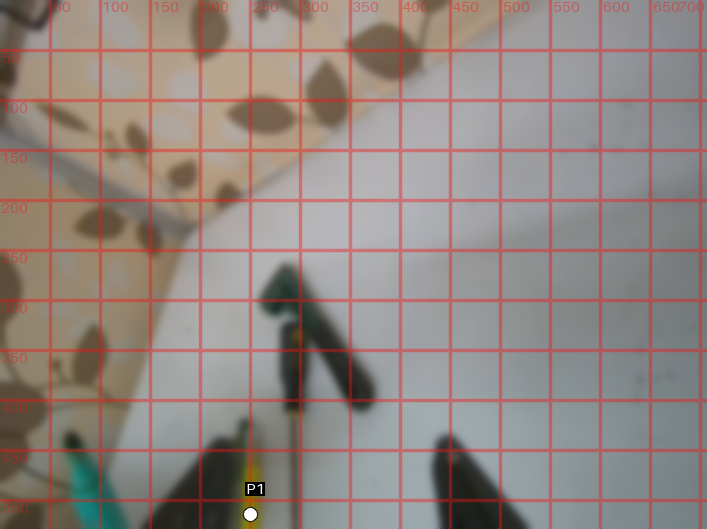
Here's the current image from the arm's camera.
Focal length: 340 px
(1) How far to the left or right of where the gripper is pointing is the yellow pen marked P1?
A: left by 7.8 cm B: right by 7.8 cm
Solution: A
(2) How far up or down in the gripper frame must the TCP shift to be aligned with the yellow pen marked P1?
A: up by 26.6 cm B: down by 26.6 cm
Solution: B
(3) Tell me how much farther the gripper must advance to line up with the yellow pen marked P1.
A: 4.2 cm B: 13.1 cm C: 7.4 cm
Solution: B
